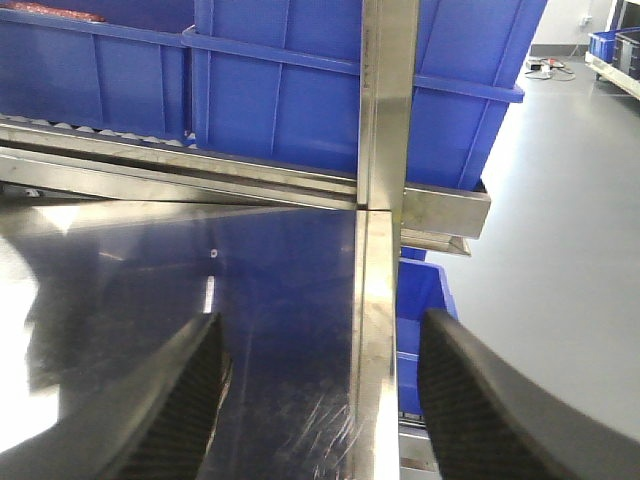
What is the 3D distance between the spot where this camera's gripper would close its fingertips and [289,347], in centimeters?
35.3

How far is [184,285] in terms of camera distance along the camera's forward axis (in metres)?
0.543

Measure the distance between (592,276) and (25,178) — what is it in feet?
5.899

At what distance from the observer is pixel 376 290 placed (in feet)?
1.757

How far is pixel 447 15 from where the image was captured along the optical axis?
647 millimetres

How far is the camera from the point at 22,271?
56.4 centimetres

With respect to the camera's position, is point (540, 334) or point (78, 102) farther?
point (540, 334)

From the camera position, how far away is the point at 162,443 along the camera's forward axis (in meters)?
0.077

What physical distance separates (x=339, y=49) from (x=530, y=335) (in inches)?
48.40

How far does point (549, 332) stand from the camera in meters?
1.569

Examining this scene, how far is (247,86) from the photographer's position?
71.9 cm

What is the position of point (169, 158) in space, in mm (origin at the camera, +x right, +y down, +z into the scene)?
(-222, -96, 731)

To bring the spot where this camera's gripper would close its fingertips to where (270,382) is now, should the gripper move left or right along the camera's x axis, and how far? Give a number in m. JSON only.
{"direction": "left", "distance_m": 0.043}

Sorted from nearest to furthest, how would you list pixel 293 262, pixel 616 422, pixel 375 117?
pixel 293 262 → pixel 375 117 → pixel 616 422

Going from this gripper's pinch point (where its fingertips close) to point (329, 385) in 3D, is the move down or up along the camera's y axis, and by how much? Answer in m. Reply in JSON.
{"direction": "down", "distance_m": 0.107}

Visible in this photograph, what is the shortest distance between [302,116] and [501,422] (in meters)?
0.688

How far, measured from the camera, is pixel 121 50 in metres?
0.741

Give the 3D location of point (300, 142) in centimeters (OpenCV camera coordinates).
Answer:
(-3.1, -12.4, 75.7)

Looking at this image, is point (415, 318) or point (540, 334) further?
point (540, 334)

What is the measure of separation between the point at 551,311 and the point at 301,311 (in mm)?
1405

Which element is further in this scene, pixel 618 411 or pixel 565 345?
pixel 565 345

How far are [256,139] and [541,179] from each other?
85.56 inches

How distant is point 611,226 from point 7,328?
223.9cm

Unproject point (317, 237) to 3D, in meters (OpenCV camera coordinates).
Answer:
(-0.004, 0.018, 0.631)

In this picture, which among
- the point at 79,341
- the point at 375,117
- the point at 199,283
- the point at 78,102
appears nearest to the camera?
the point at 79,341

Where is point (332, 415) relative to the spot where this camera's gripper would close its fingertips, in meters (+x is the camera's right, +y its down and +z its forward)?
(0.009, 0.122, 0.275)

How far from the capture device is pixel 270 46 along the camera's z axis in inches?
27.06
